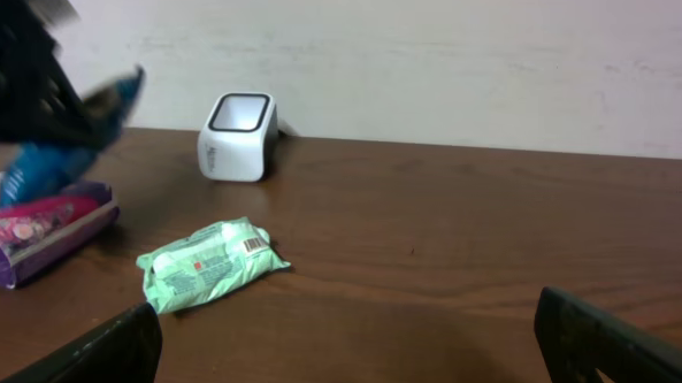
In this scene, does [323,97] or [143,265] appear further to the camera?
[323,97]

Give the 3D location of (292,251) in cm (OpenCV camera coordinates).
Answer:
(-4.9, 6.0, 37.6)

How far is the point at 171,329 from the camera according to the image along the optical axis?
0.961 ft

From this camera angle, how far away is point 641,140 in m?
0.546

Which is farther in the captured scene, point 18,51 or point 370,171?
point 370,171

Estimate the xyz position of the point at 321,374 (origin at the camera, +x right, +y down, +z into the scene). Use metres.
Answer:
(-0.014, 0.129, 0.262)

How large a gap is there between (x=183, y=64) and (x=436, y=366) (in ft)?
1.855

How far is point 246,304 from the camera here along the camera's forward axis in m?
0.316

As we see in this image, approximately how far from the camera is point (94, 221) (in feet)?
1.245

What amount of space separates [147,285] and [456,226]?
1.014 ft

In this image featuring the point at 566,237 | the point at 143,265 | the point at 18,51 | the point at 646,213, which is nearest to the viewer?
the point at 18,51

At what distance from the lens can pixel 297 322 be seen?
0.984 ft

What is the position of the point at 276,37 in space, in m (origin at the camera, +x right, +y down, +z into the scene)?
(-0.096, -0.228, 0.551)

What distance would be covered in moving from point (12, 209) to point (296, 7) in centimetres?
41.1

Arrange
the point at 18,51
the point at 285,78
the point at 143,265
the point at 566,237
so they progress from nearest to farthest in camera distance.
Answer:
the point at 18,51 < the point at 143,265 < the point at 566,237 < the point at 285,78

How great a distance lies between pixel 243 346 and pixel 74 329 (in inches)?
5.49

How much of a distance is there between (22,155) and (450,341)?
38.7 centimetres

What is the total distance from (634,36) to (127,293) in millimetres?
657

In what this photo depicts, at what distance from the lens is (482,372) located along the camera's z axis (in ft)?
0.863

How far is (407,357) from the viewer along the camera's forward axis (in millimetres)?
274

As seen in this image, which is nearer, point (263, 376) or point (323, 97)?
point (263, 376)

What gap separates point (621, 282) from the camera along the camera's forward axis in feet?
1.112

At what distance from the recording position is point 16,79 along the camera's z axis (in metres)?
0.244
